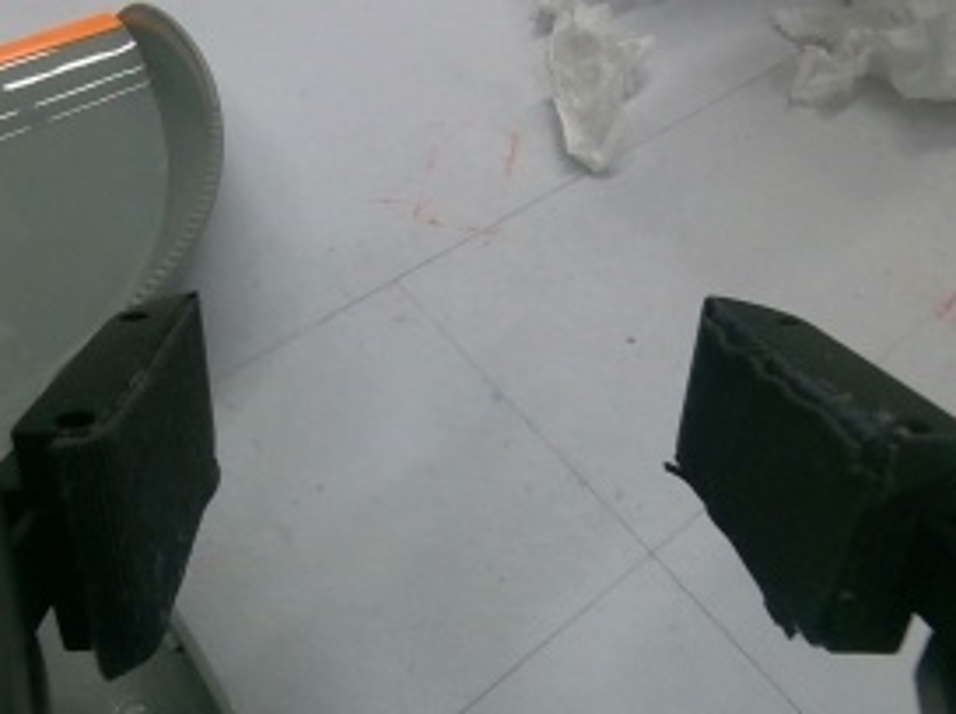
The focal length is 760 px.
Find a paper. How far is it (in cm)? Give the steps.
Location: (597, 54)
Endpoints: (551, 88), (634, 77)
Size in the image = √((634 - 551)² + (88 - 77)²) = 84 px
Real size ≈ 2.5 cm
Depth = focal length × real size / size in the image = 760 × 2.5 / 84 = 22.6 cm
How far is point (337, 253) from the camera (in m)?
0.20
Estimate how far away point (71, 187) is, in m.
0.21
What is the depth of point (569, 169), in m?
0.22
